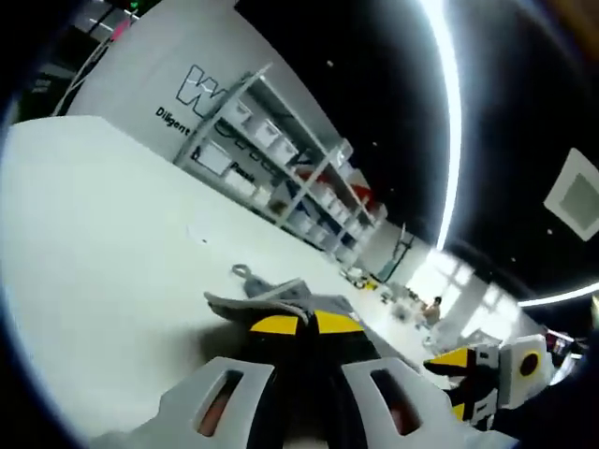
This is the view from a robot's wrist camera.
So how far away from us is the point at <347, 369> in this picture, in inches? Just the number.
2.3
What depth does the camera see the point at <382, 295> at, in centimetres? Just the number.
146.5
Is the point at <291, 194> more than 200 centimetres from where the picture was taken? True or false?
true
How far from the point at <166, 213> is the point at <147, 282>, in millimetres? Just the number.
199
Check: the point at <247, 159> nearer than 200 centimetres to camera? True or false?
false
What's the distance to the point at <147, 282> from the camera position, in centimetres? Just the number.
14.8
